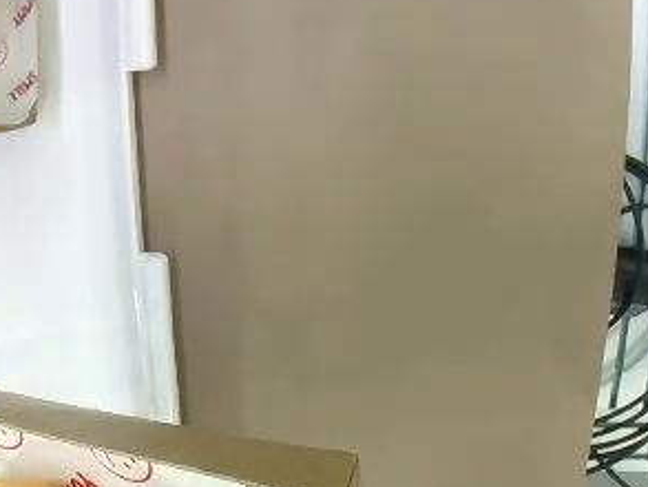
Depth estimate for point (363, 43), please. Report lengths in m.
0.414 metres.
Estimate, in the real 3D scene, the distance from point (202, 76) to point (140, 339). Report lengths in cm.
Looks like 15.0 centimetres.
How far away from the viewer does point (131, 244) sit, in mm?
It's 425 millimetres away.
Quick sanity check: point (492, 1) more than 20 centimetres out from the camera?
Yes
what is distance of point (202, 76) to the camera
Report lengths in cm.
Maybe 42.2 centimetres.
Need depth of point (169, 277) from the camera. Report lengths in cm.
The camera is 43.2 centimetres from point (169, 277).
